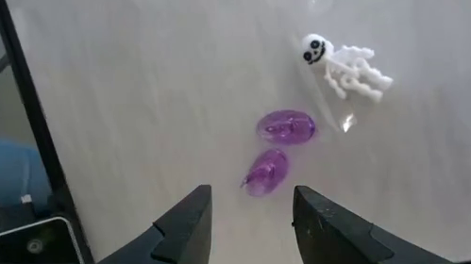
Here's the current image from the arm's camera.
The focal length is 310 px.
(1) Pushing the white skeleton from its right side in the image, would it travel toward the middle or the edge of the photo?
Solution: The middle
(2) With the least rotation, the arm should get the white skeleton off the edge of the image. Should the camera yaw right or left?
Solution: Left
